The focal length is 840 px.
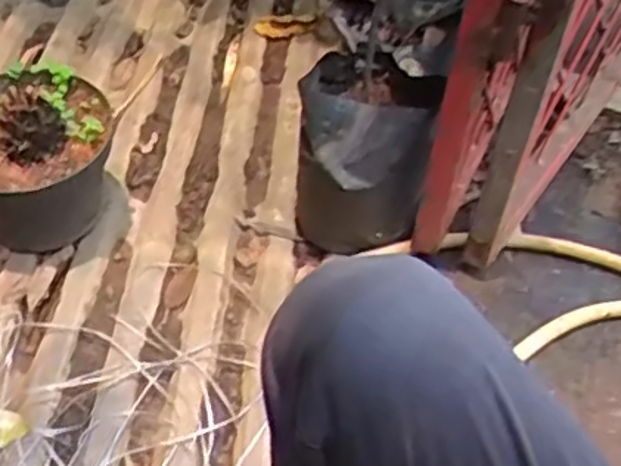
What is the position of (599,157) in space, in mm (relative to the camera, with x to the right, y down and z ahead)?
(436, -115, 1289)

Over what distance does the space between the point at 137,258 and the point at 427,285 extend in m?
0.679

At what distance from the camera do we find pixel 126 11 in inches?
59.94

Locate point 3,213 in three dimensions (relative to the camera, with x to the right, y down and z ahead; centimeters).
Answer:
(-36.8, -2.4, 99.5)

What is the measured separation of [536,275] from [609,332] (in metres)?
0.112

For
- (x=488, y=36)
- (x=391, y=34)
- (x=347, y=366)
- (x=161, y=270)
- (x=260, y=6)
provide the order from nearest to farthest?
1. (x=347, y=366)
2. (x=488, y=36)
3. (x=161, y=270)
4. (x=391, y=34)
5. (x=260, y=6)

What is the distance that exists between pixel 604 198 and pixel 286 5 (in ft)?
2.258

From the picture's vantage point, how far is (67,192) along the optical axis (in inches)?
41.94

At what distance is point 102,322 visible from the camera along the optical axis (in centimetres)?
98.4

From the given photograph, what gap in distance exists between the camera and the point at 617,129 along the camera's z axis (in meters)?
1.299

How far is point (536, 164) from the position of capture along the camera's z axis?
3.657ft

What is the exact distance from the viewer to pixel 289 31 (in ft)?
4.747

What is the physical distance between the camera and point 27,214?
101.7cm

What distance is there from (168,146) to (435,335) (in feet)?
2.761

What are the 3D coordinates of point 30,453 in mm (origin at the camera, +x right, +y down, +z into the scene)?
(-289, 227, 856)

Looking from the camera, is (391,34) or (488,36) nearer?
(488,36)

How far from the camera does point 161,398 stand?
36.46 inches

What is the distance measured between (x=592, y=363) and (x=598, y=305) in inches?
3.23

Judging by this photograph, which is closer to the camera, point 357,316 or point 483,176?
point 357,316

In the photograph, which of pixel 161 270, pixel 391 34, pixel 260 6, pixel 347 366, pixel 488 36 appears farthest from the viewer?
pixel 260 6

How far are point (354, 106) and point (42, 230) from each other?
0.419 metres

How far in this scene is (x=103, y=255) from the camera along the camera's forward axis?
1091 mm

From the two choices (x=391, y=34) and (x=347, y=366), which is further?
(x=391, y=34)
